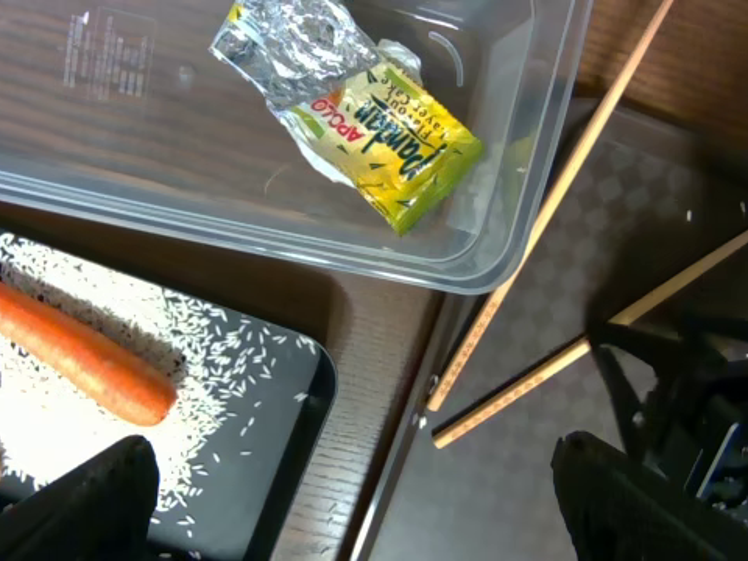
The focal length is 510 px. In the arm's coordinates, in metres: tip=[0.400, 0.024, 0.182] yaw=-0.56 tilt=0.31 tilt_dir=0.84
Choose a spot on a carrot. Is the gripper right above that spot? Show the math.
Carrot: pixel (106, 371)
Going straight down, the gripper lands at: (336, 290)
Offset right in the picture ≈ -0.118 m
Offset up in the picture ≈ -0.039 m
Picture right, in the arm's axes = (cos(yaw), sin(yaw)) = (cos(-0.56), sin(-0.56)) = (0.847, -0.531)
Picture up, in the arm's axes = (-sin(yaw), cos(yaw)) = (0.531, 0.847)
Move = offset right × picture right + offset up × picture up = -0.118 × (0.847, -0.531) + (-0.039) × (0.531, 0.847) = (-0.121, 0.030) m
Goal = tip + move = (0.400, 0.024) + (-0.121, 0.030) = (0.279, 0.054) m
Distance to move = √((-0.121)² + 0.030²) = 0.125 m
Lined up (within 0.02 m)? 0.125 ≥ 0.02, so no
